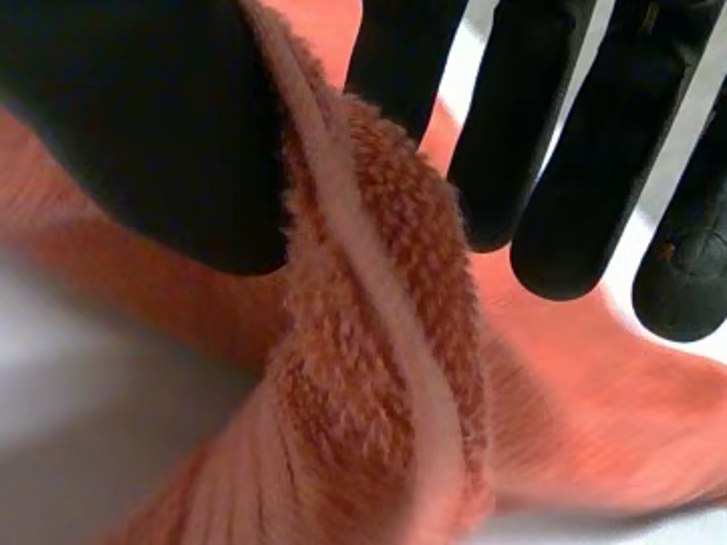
Q: Please tell me the depth of pixel (x=81, y=296) as seen from the camera. Answer in cm.
A: 19.8
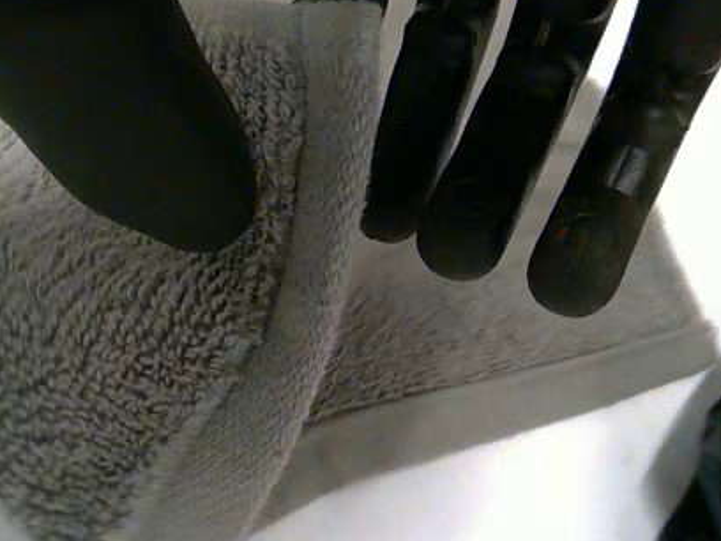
Q: Please tell me the depth of pixel (x=407, y=499) as seen from the camera. Answer in cm.
A: 20.0
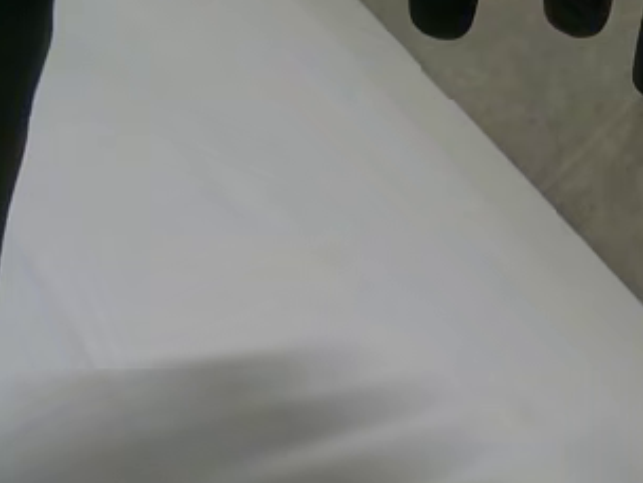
Q: Please tell me the depth of pixel (x=66, y=123) as seen from the camera. Answer in cm.
A: 30.3
